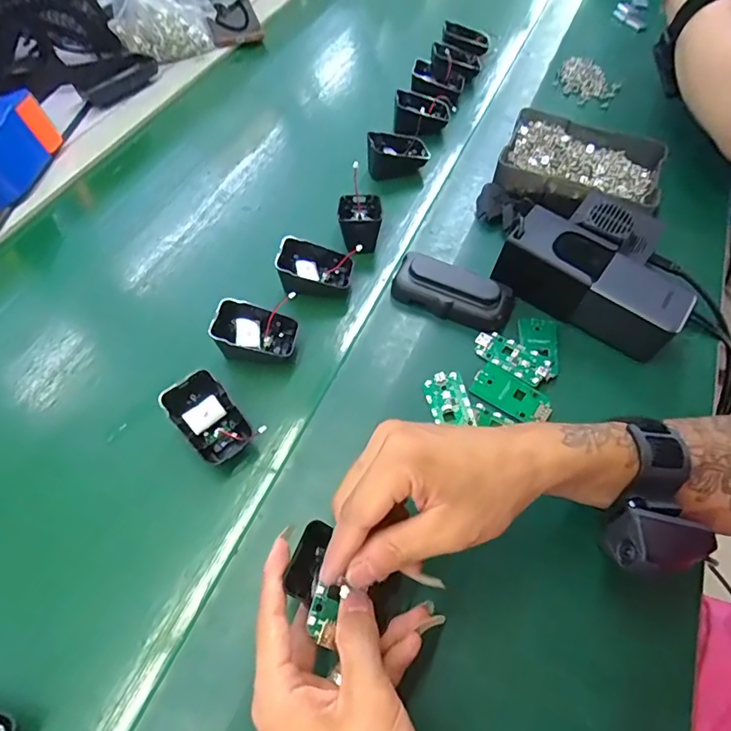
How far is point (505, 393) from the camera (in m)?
0.398
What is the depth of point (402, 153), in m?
0.549
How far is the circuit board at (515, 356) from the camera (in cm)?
41.9
